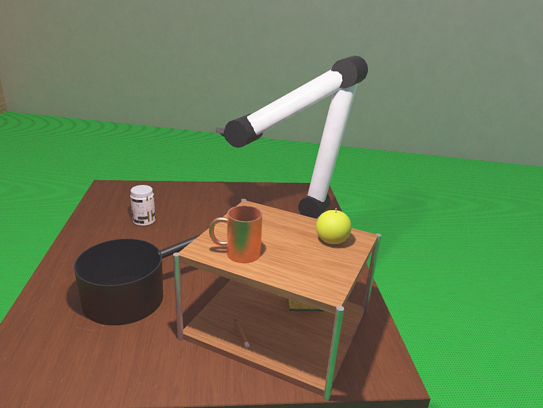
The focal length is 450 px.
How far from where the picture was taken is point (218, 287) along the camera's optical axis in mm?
1198

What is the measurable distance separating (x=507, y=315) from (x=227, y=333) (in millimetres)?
1873

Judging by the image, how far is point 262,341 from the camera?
100.6 centimetres

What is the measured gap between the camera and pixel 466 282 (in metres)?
2.57

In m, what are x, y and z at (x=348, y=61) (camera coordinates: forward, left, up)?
(1.149, -0.195, 0.360)

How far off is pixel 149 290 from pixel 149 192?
0.45 meters

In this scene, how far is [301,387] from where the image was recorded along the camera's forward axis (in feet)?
3.02

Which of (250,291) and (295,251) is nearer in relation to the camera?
(295,251)

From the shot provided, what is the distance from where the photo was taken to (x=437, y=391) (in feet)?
6.14

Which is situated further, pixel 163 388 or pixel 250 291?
pixel 250 291

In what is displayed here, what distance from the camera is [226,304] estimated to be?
1113 millimetres

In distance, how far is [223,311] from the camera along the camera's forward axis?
1090mm

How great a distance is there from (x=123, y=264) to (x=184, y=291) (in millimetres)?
181

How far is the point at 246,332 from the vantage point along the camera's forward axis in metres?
1.03

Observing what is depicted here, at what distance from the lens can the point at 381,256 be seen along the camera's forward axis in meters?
2.76

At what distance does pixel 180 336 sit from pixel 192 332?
28 millimetres

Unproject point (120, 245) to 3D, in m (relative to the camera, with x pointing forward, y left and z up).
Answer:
(1.176, 0.391, -0.108)

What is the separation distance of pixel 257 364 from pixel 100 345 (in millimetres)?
349

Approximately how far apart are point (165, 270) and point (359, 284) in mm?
532

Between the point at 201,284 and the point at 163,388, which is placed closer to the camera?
the point at 163,388

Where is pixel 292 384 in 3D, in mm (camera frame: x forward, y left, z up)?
(926, -44, -367)
